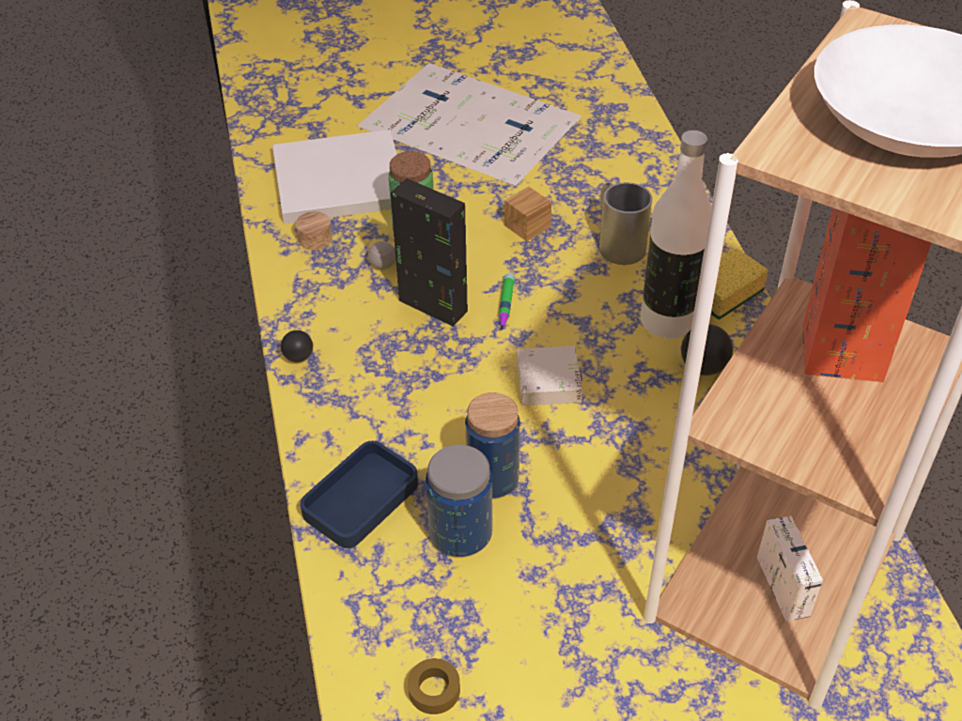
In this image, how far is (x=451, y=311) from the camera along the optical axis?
1.639 m

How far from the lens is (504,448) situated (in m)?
1.392

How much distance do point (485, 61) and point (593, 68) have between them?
18.5 centimetres

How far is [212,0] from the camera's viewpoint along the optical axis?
2.242 metres

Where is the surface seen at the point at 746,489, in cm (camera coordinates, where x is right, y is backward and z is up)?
(31.5, -145.6, -15.4)

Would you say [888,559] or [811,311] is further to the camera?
[888,559]

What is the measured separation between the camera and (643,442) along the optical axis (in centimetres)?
151.9

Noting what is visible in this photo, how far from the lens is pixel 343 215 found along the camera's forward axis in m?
1.820

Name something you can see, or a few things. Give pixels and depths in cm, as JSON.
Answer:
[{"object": "box", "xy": [334, 175], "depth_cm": 185.4}]

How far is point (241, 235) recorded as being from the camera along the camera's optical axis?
10.436 ft

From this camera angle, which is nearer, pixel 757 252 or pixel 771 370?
pixel 771 370

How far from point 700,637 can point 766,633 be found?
7.2 centimetres

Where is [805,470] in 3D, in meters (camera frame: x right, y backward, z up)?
(0.287, -1.084, -0.098)

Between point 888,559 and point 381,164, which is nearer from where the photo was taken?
point 888,559

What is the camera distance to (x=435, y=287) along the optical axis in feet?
5.337

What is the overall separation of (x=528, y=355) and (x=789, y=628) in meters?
0.480

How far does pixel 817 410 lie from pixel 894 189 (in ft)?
1.036

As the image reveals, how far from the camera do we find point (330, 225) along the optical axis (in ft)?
5.794
